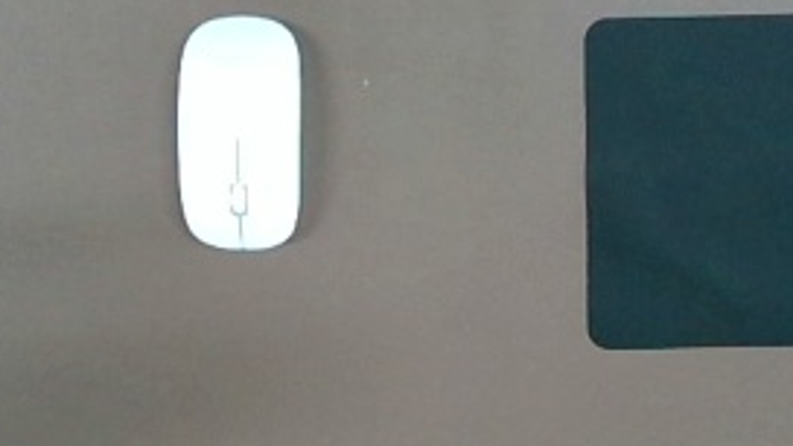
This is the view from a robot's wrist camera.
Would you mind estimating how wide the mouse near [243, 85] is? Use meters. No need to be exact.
Around 0.06 meters across.
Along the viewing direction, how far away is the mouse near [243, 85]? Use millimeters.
538 millimeters or so.
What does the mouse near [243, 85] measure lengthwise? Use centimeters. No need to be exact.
That's around 11 centimeters.
